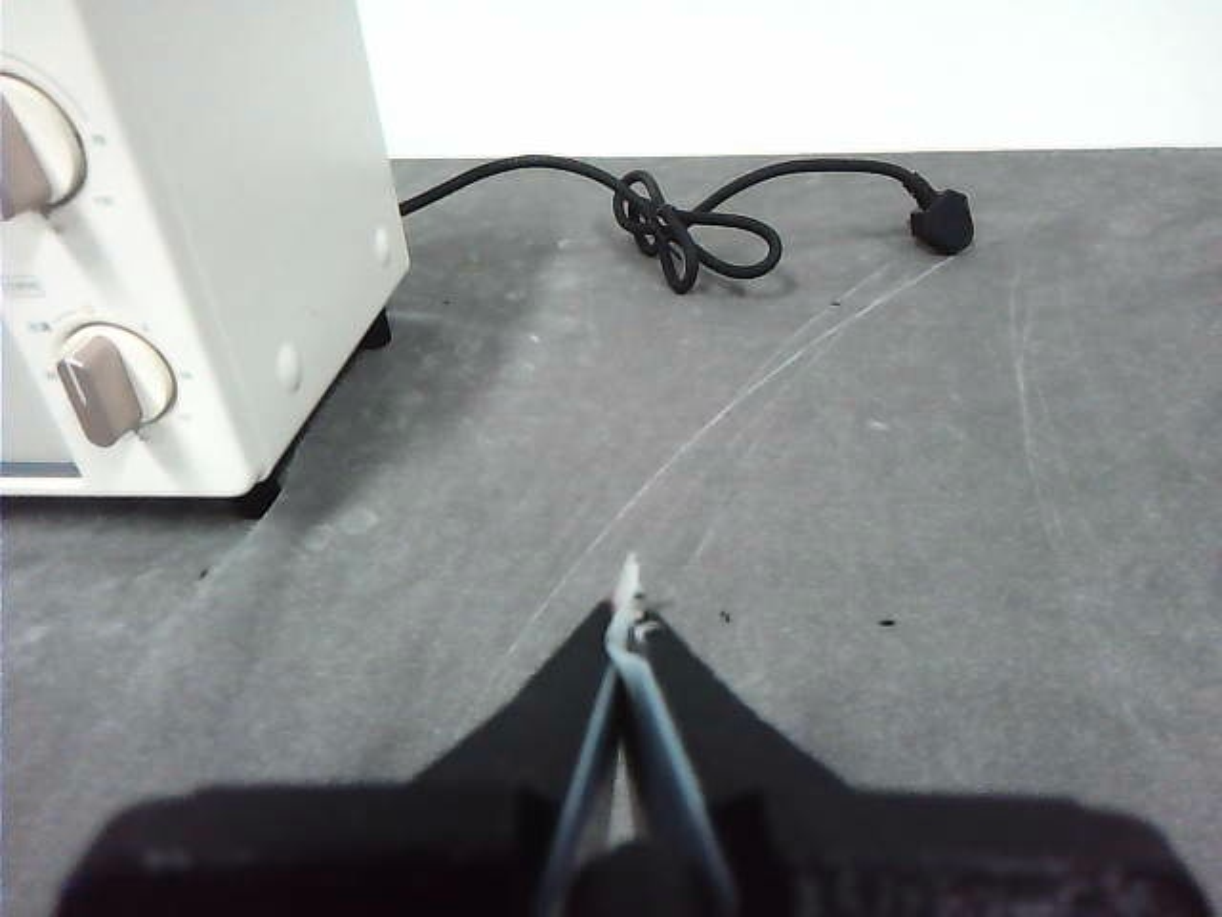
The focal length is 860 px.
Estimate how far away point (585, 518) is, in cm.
33.3
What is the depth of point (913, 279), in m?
0.497
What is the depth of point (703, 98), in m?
0.685
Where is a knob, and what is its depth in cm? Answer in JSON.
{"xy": [117, 377], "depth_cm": 27.2}
